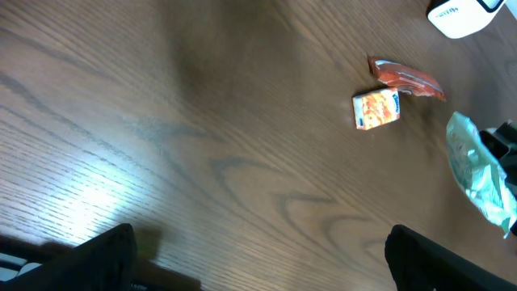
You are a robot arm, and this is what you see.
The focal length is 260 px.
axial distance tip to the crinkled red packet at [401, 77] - 36.5 cm
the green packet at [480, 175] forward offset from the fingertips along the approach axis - 16.4 cm
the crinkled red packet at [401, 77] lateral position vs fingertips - Right by 23.2 cm
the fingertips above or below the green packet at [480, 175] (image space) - Below
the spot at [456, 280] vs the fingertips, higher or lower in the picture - Lower
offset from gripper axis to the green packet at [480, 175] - Right by 23.4 cm; down by 7.6 cm
